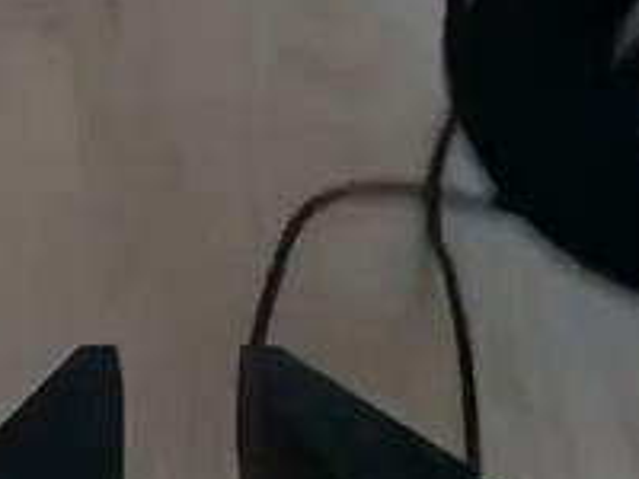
estimated 3D distance, the spot at (199,116) to the spot at (567,340): 7.6 centimeters
closest to lens, the spot at (199,116) or the spot at (68,365): The spot at (68,365)
sensor-to-spot at (100,228) distance: 17.7 centimeters
measured depth of the spot at (567,340): 19.5 centimeters
distance from camera to the spot at (570,333): 19.6 centimeters
the spot at (68,365) to the spot at (100,228) dist: 8.3 centimeters
the spot at (202,103) distance to camera: 19.8 centimeters
